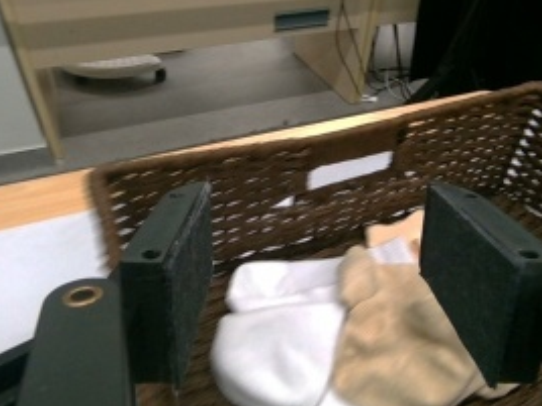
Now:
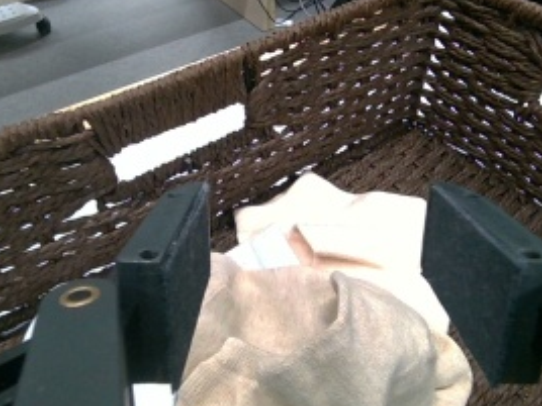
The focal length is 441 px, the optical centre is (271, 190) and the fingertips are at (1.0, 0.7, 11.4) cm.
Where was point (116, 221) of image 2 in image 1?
[299, 214]
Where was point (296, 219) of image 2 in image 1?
[413, 236]
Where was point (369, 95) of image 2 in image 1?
[472, 161]
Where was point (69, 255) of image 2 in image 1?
[267, 231]
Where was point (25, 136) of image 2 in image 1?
[275, 148]
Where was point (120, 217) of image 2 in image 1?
[303, 211]
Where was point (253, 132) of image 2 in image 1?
[394, 172]
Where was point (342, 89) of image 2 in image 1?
[455, 154]
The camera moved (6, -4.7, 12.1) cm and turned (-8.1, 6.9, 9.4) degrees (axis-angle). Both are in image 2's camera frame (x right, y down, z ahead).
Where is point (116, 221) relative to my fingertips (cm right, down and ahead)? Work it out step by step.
Same point in image 1: (299, 214)
Lens distortion: small
Without the rotation = (299, 214) rotated by (8.1, -6.9, -9.4) degrees = (244, 151)
Shift in x = 244 - 116 = 128 px
Pixels from centre = 244 - 271 = -27 px
Depth = (focal length * move right - pixels from centre * move ahead) / shift = (441 * 6 - (-27) * 12.1) / 128 = (2646 - (-326.7)) / 128 = 2972.7 / 128 = 23.2 cm
Right of the camera = (x - centre x) * depth / focal length = (116 - 271) * 23.2 / 441 = -8.2 cm
Down from the camera = (y - centre y) * depth / focal length = (221 - 190) * 23.2 / 441 = 1.6 cm
From the fingertips = (right, down, depth) - fingertips = (-8.2, 1.6, 23.2) - (1.0, 0.7, 11.4) = (-9.2, 0.9, 11.8) cm
Is that point where the fingertips would close? no
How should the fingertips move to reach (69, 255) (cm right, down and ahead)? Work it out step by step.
Same point in image 1: (267, 231)
Lens distortion: small
Without the rotation = (267, 231) rotated by (8.1, -6.9, -9.4) degrees = (216, 173)
Shift in x = 216 - 69 = 147 px
Pixels from centre = 216 - 271 = -55 px
Depth = (focal length * move right - pixels from centre * move ahead) / shift = (441 * 6 - (-55) * 12.1) / 147 = (2646 - (-665.5)) / 147 = 3311.5 / 147 = 22.5 cm
Right of the camera = (x - centre x) * depth / focal length = (69 - 271) * 22.5 / 441 = -10.3 cm
Down from the camera = (y - centre y) * depth / focal length = (255 - 190) * 22.5 / 441 = 3.3 cm
From the fingertips = (right, down, depth) - fingertips = (-10.3, 3.3, 22.5) - (1.0, 0.7, 11.4) = (-11.3, 2.6, 11.1) cm
Is that point where the fingertips would close? no
